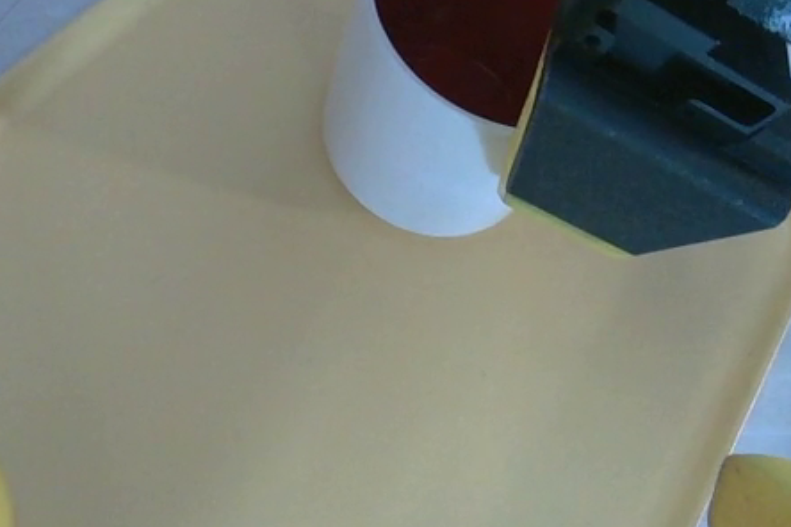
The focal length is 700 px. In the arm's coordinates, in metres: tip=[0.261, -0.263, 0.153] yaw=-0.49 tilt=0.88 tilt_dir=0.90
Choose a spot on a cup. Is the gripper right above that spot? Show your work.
Cup: at (419, 88)
Spot straight below the gripper: (263, 515)
Offset right in the picture ≈ 0.026 m
Offset up in the picture ≈ 0.098 m
Picture right, in the arm's axes = (cos(yaw), sin(yaw)) = (cos(-0.49), sin(-0.49)) = (0.882, -0.471)
Picture up, in the arm's axes = (-sin(yaw), cos(yaw)) = (0.471, 0.882)
Move = offset right * picture right + offset up * picture up = 0.026 * (0.882, -0.471) + 0.098 * (0.471, 0.882) = (0.069, 0.074) m
New position = tip + move = (0.261, -0.263) + (0.069, 0.074) = (0.330, -0.189) m
Distance to move = sqrt(0.069^2 + 0.074^2) = 0.101 m
Lined up (within 0.02 m)? 0.101 >= 0.02, so no
